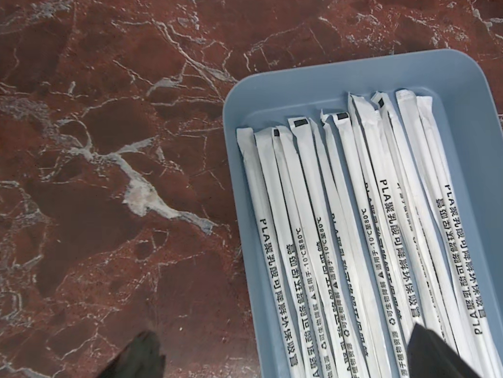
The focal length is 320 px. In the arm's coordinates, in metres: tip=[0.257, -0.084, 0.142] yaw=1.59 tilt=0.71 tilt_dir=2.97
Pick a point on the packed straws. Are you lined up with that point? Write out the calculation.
Packed straws: at (348, 224)
Spot straight below the gripper: (258, 291)
Gap right in the picture ~ 0.064 m
Gap up in the picture ~ 0.038 m
Picture right, in the arm's axes = (cos(yaw), sin(yaw)) = (cos(1.59), sin(1.59)) = (-0.019, 1.000)
Picture up, in the arm's axes = (-sin(yaw), cos(yaw)) = (-1.000, -0.019)
Move = gap right * picture right + gap up * picture up = 0.064 * (-0.019, 1.000) + 0.038 * (-1.000, -0.019) = (-0.039, 0.063) m
Target = tip + move = (0.257, -0.084) + (-0.039, 0.063) = (0.218, -0.021) m
Length of the move = sqrt((-0.039)**2 + 0.063**2) = 0.074 m
Lined up (within 0.02 m)? 0.074 >= 0.02, so no
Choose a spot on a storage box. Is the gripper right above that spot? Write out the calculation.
Storage box: at (493, 183)
Spot straight below the gripper: (258, 291)
Gap right in the picture ~ 0.166 m
Gap up in the picture ~ 0.064 m
Picture right, in the arm's axes = (cos(yaw), sin(yaw)) = (cos(1.59), sin(1.59)) = (-0.019, 1.000)
Picture up, in the arm's axes = (-sin(yaw), cos(yaw)) = (-1.000, -0.019)
Move = gap right * picture right + gap up * picture up = 0.166 * (-0.019, 1.000) + 0.064 * (-1.000, -0.019) = (-0.067, 0.165) m
Target = tip + move = (0.257, -0.084) + (-0.067, 0.165) = (0.190, 0.081) m
Length of the move = sqrt((-0.067)**2 + 0.165**2) = 0.178 m
Lined up (within 0.02 m)? 0.178 >= 0.02, so no
